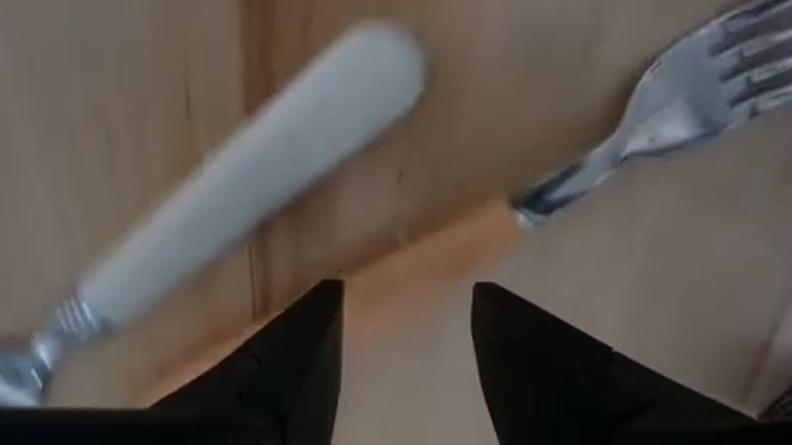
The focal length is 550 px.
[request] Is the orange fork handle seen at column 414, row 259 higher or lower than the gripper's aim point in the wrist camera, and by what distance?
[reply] Looks like 5 millimetres up.
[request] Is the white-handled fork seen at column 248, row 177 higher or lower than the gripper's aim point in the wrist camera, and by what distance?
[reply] Looks like 26 millimetres up.
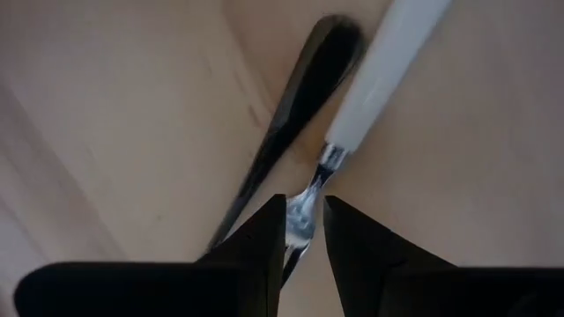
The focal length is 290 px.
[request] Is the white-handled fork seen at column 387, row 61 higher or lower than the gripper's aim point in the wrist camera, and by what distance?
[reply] Looks like 54 millimetres up.
